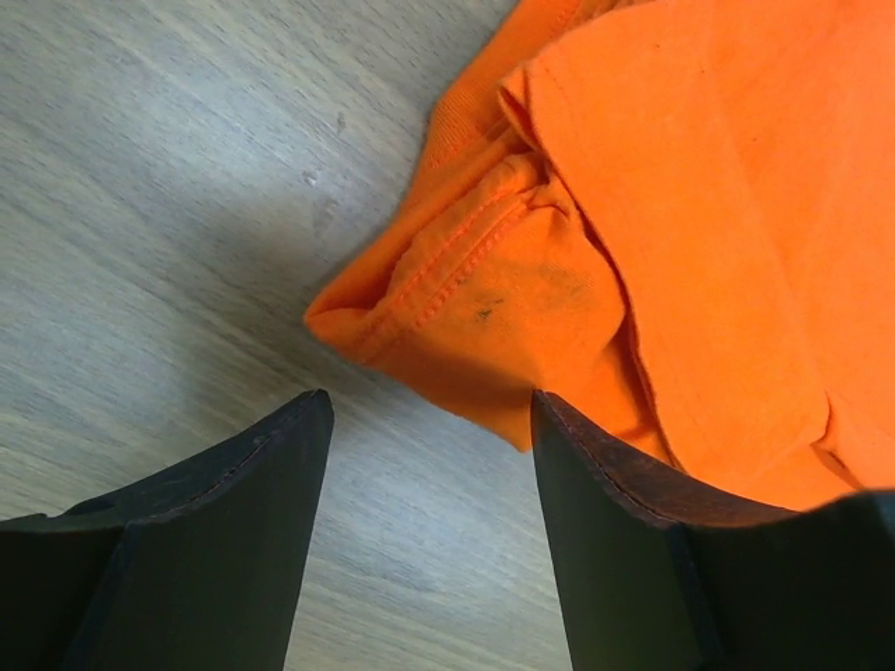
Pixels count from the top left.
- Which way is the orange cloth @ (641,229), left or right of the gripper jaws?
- right
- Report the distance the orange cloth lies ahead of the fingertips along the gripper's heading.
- 1.5 inches
